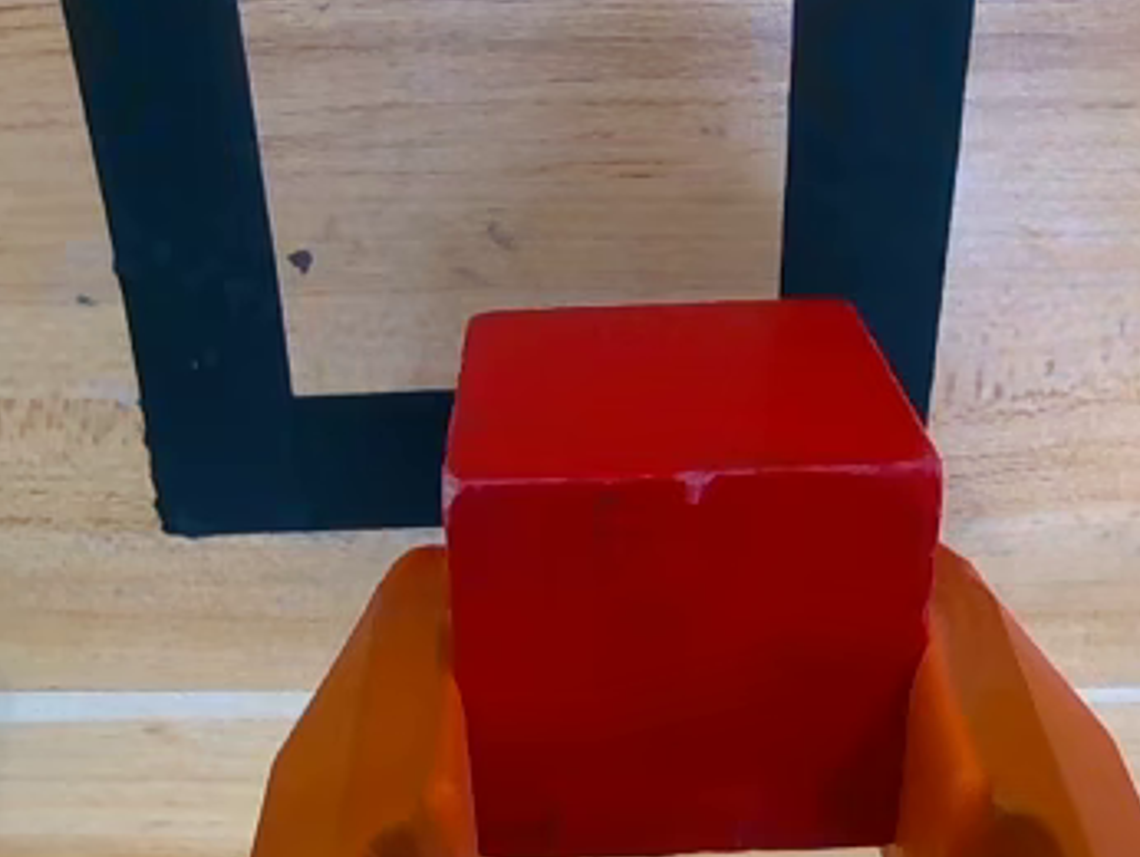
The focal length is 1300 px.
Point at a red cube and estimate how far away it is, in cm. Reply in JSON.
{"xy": [693, 489], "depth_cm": 10.6}
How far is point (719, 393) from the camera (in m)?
0.12
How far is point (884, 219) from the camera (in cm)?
15.4
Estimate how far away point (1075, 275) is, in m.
0.16
